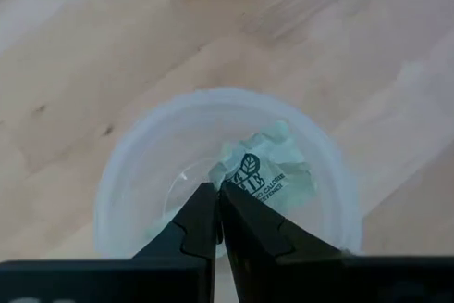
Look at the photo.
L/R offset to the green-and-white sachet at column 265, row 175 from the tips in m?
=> Right 0.019 metres.
